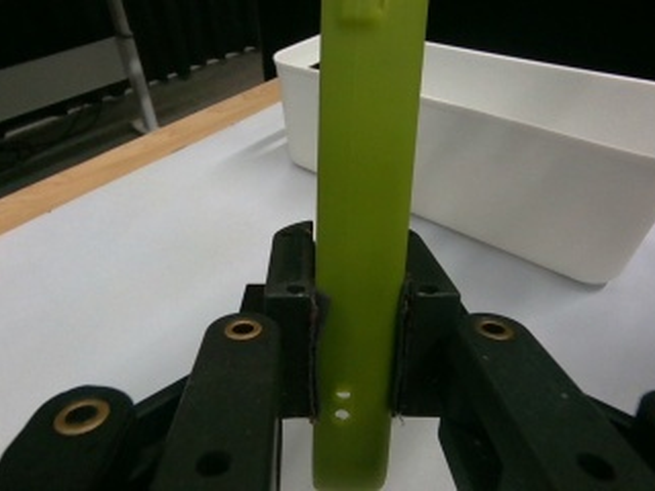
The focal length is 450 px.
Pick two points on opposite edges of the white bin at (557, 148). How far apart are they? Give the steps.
True size ≈ 13.4 cm
Edge pixels: (543, 264), (576, 70)
Apparent size = √((576 − 543)² + (264 − 70)²) = 197 px
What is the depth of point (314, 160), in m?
0.375
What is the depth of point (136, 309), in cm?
28.1
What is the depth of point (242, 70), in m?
2.415
